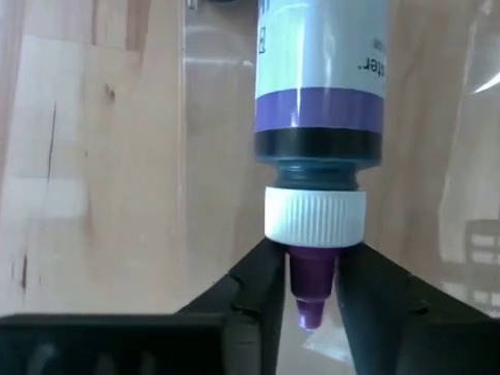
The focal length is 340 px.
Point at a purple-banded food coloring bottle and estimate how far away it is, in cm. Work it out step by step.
Location: (321, 35)
Opposite edges: (259, 159), (374, 165)
Apparent size = √((374 − 259)² + (165 − 159)²) = 115 px
Actual size ≈ 3.0 cm
Distance = focal length × actual size / apparent size = 340 × 3.0 / 115 = 8.9 cm
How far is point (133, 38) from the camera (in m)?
0.11
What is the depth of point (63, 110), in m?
0.11
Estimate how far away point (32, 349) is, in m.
0.04
